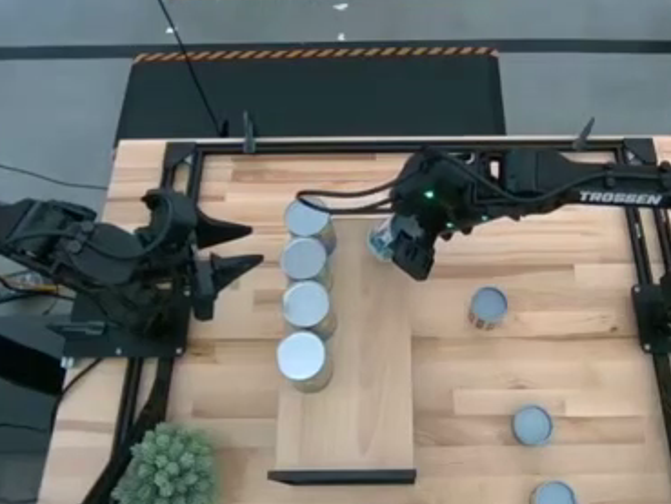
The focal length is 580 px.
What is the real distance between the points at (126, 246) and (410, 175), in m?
0.32
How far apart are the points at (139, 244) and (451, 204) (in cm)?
36.7
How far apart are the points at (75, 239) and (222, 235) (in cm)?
20.5
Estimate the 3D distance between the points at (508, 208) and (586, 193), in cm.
9.0
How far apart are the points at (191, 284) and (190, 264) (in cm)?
5.2
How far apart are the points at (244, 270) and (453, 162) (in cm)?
29.4
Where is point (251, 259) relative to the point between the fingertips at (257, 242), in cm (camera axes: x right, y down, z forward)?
0.2, 2.0, -3.4
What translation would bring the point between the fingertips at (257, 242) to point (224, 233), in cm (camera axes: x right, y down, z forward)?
-4.4, -1.2, 0.2
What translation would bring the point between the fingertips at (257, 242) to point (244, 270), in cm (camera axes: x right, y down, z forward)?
-0.8, 3.4, -3.1
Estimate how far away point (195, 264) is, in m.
0.68
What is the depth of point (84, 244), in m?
0.58
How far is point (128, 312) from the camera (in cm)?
89.2
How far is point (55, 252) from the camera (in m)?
0.61
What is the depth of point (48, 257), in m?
0.61
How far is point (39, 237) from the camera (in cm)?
62.3
